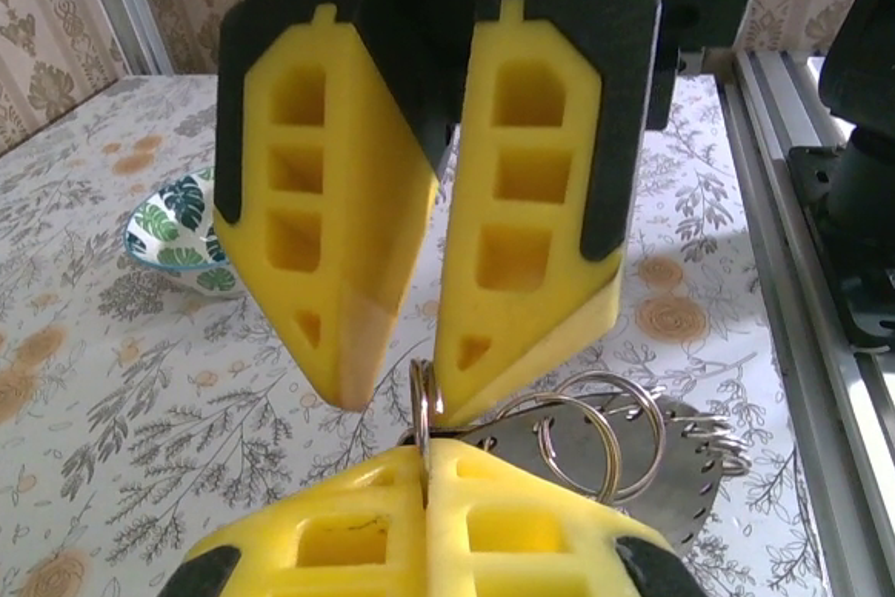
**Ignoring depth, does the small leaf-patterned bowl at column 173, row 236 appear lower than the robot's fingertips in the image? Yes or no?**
No

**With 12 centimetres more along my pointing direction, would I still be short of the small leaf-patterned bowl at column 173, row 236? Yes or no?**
Yes

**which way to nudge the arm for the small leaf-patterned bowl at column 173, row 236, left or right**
Left

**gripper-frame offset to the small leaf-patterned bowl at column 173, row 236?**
Left 17.2 centimetres, down 9.8 centimetres and forward 31.0 centimetres

